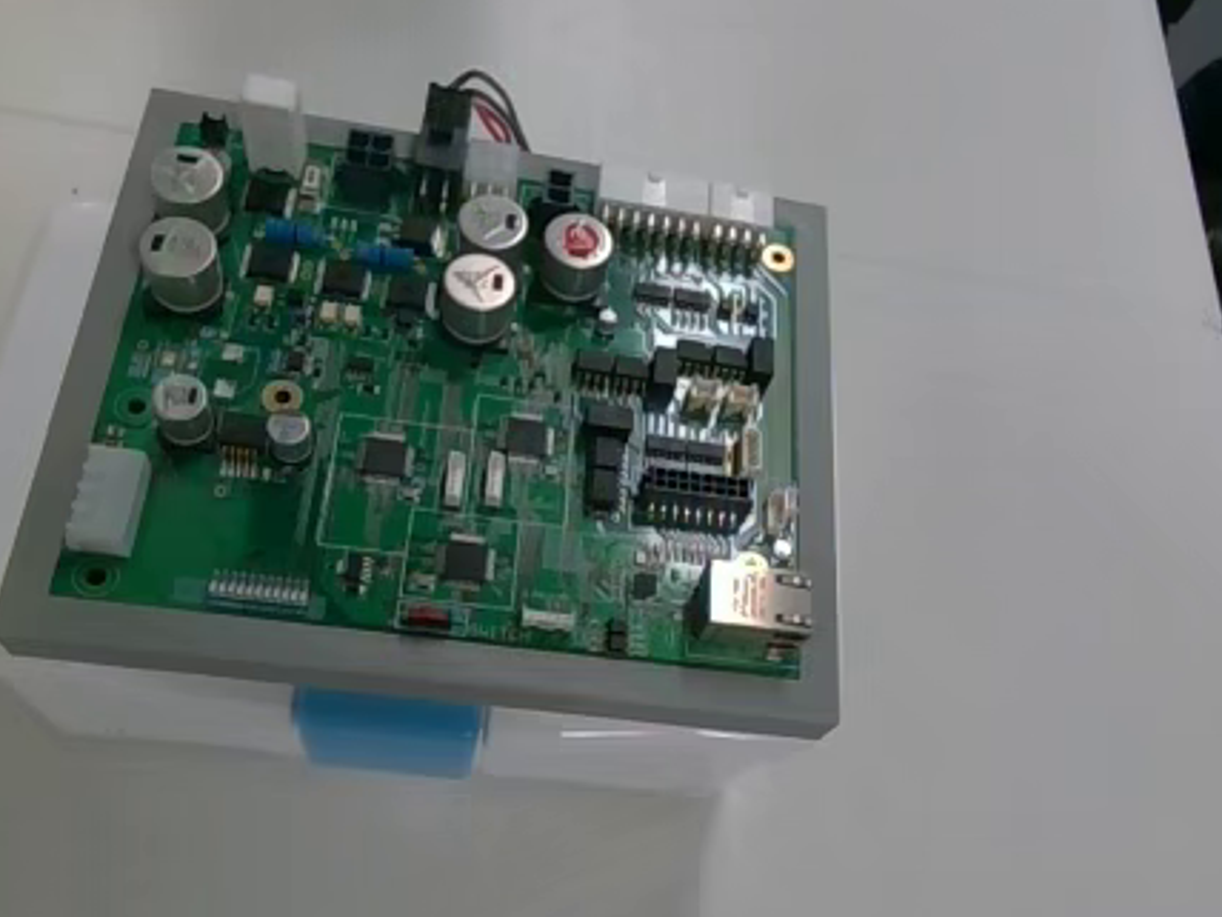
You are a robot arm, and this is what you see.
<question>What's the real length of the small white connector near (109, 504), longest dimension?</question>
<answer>24 millimeters</answer>
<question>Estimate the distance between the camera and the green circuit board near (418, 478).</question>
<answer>270 millimeters</answer>
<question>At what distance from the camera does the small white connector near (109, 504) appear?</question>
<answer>245 millimeters</answer>
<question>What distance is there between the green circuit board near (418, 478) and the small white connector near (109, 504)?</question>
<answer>68 millimeters</answer>
